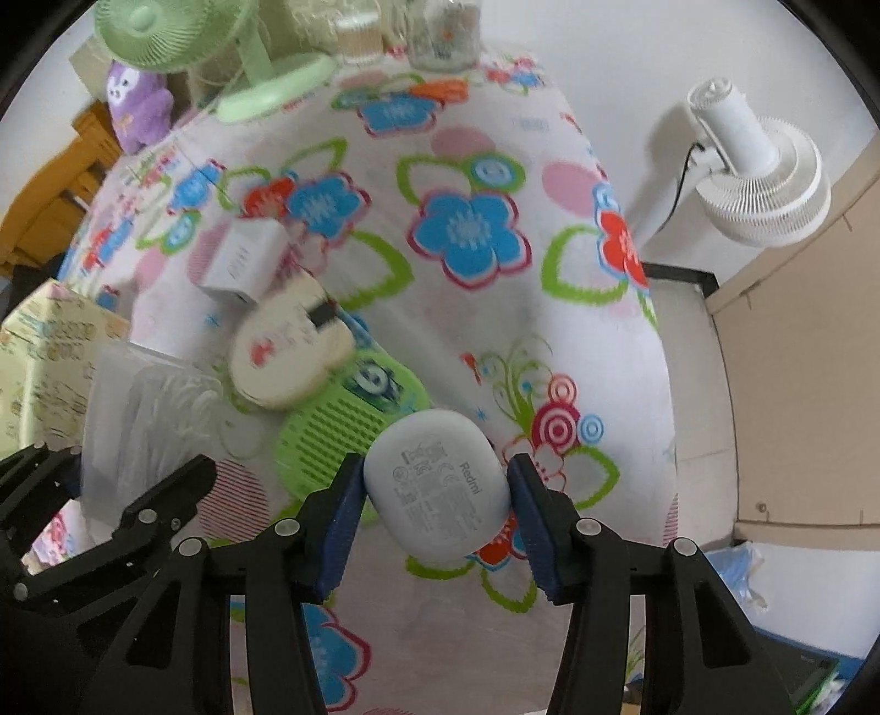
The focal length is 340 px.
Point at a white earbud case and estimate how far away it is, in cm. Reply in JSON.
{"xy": [437, 487], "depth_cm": 10.3}
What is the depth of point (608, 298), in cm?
19.6
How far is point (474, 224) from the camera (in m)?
0.211
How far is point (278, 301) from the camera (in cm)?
18.9
